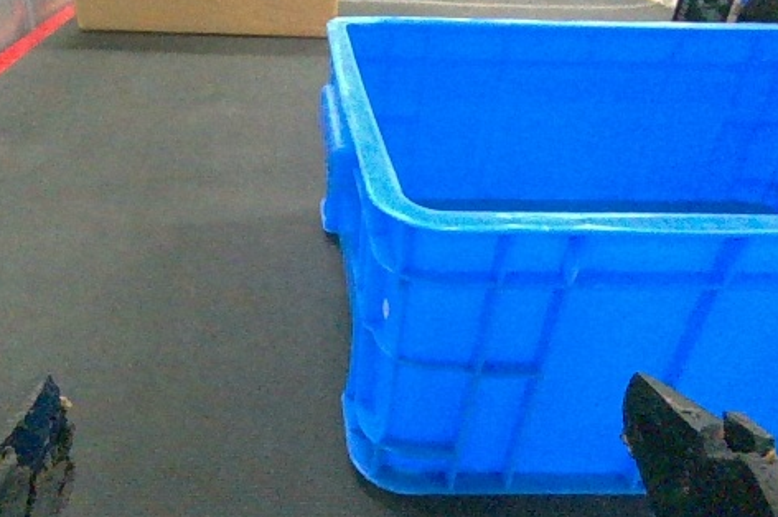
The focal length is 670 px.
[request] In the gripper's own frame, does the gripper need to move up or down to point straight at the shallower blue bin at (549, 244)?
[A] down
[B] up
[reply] [A] down
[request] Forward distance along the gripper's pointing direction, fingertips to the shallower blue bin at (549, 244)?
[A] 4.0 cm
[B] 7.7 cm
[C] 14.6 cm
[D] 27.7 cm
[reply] [C] 14.6 cm
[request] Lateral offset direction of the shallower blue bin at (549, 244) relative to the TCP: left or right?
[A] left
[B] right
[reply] [B] right
